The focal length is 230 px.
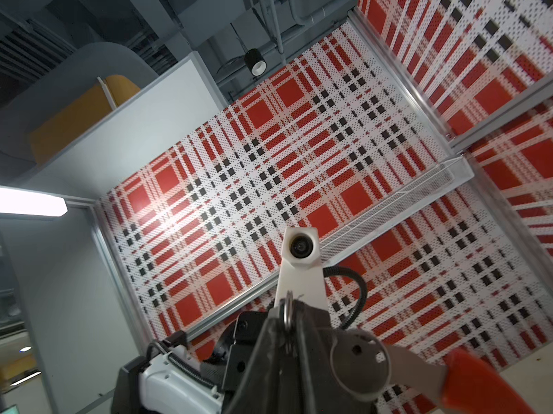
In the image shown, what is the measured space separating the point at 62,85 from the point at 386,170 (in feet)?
6.440

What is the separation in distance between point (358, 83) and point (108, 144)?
35.33 inches

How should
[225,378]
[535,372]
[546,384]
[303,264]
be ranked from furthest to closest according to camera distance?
[535,372], [546,384], [303,264], [225,378]

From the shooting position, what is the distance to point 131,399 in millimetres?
320

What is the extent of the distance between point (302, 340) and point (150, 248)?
0.809 m

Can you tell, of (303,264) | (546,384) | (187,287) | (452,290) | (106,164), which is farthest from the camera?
(106,164)

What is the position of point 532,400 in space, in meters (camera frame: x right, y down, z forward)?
(0.477, 0.338, 0.413)

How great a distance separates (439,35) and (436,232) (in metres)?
0.444

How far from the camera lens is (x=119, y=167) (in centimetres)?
86.1

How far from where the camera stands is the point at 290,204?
697 mm

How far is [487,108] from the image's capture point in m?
0.473

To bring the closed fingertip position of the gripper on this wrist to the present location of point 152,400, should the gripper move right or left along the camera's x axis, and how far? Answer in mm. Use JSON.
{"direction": "left", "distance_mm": 164}

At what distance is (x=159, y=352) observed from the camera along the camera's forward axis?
15.00 inches

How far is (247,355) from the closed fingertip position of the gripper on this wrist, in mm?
95

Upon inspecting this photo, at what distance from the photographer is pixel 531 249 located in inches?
21.37

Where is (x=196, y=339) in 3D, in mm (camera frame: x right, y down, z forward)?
(-233, 368, 707)

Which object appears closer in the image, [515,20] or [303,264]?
[303,264]

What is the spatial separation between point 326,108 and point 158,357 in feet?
2.255

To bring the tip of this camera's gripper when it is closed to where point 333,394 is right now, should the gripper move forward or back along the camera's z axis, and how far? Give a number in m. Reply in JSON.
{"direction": "back", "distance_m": 0.036}

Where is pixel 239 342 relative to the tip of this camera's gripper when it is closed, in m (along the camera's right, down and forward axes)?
(-0.031, 0.045, 0.080)

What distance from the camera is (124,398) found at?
321mm

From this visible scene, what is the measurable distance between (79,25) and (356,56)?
6.903 ft

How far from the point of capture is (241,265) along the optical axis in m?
0.707

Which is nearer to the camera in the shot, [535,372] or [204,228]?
[535,372]

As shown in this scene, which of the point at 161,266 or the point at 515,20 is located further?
the point at 161,266

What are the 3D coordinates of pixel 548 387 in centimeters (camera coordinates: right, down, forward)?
(51.1, 31.8, 41.4)

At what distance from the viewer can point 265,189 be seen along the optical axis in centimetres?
71.7
